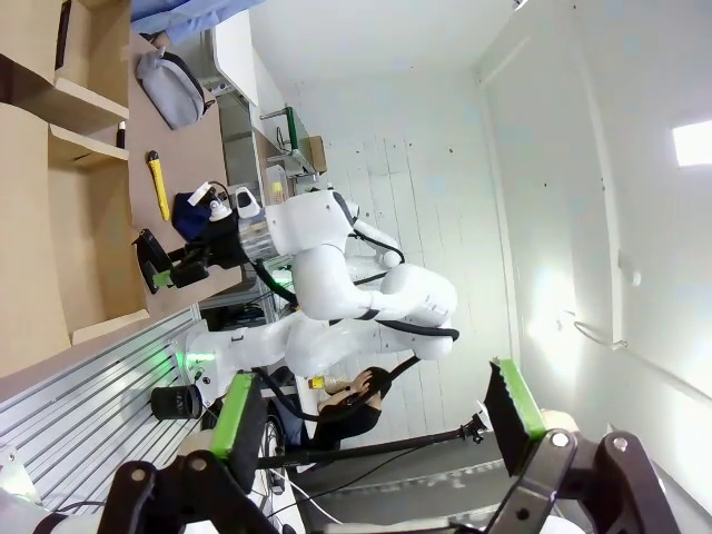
the grey-blue pouch at (171, 89) depth from viewpoint: 0.7 m.
sensor-to-surface at (556, 89) distance: 2.3 m.
the surface at (698, 247) depth from viewpoint: 1.4 m.
the surface at (358, 160) depth estimate: 3.6 m.
closer one (the surface at (593, 376), the surface at (105, 218)): The surface at (105, 218).
the surface at (278, 359) vs the surface at (339, 112) nearer camera: The surface at (278, 359).
